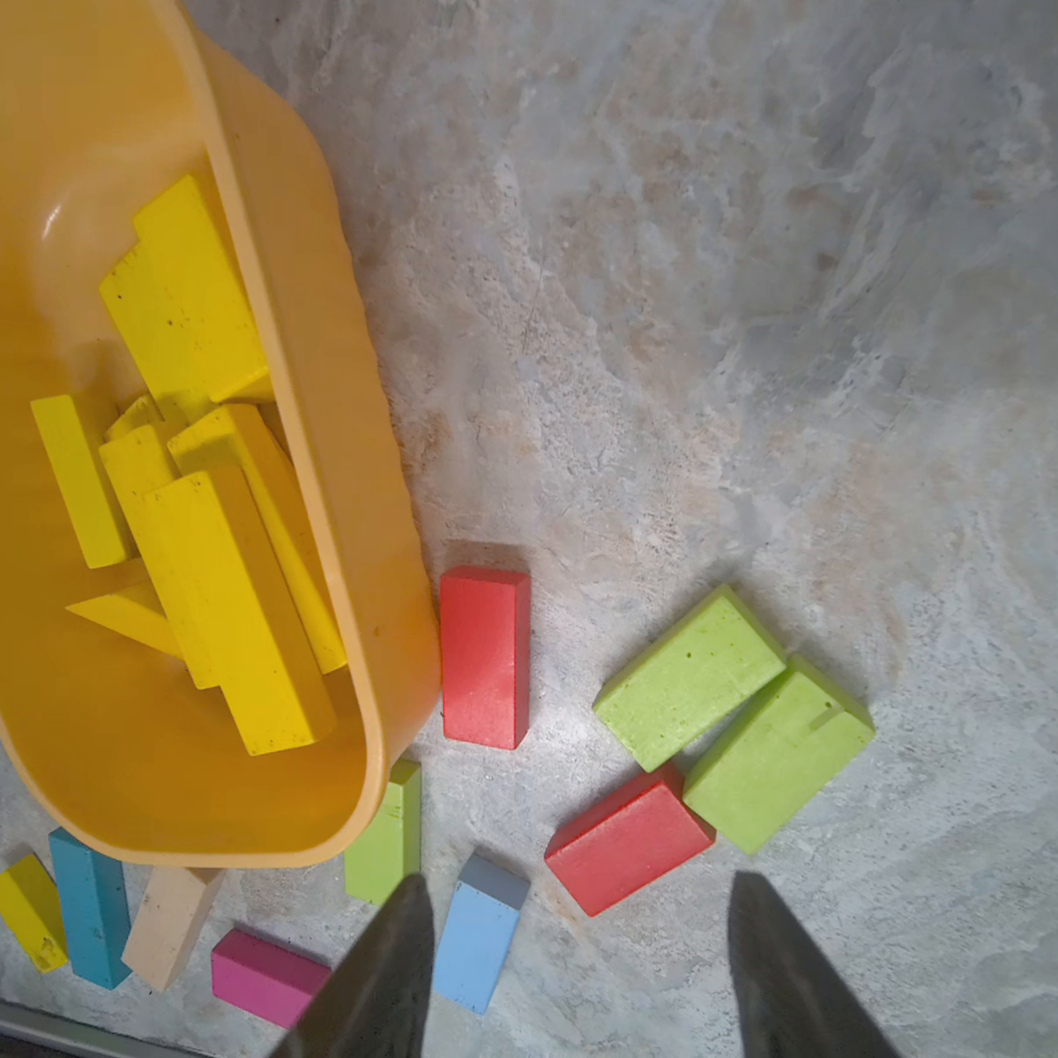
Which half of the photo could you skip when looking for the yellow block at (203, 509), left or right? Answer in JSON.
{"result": "right"}
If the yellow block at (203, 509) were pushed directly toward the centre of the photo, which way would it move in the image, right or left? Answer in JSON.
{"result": "right"}
